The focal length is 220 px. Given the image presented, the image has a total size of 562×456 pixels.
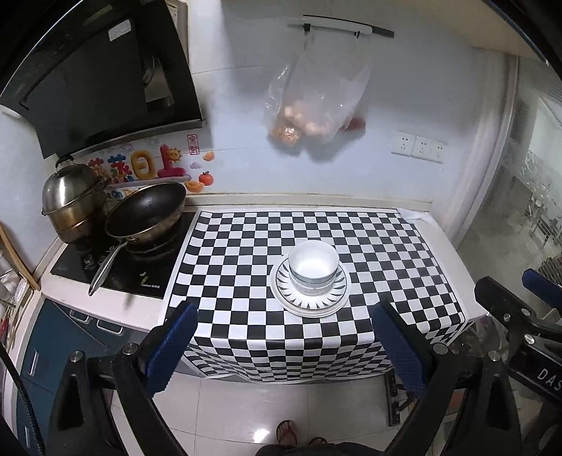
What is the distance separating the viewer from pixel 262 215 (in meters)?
0.85

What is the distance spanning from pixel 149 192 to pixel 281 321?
76.6 centimetres

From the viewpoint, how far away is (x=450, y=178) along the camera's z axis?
30.50 inches

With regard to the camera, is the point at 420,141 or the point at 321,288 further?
the point at 420,141

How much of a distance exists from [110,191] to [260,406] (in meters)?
1.49

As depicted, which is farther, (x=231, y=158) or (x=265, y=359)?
(x=231, y=158)

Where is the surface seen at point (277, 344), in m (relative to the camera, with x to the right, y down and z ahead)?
(-0.008, 0.272, 0.468)

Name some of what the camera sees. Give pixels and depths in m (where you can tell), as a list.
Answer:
- checkered counter [246, 268]: 0.643 m
- steel pot [72, 203]
- black wok [145, 214]: 0.821 m

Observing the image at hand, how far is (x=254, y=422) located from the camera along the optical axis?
84.5 cm

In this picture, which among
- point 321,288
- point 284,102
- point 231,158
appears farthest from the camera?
point 231,158

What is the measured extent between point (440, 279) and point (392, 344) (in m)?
0.70

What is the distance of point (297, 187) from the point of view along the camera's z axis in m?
0.91

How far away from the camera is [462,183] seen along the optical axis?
69.5 centimetres

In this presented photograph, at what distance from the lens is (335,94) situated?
1.851 feet

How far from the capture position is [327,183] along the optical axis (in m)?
0.89

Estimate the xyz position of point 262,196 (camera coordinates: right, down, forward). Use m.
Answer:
(-0.081, -0.137, 0.941)

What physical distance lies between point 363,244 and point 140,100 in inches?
33.58

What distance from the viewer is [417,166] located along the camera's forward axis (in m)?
0.78
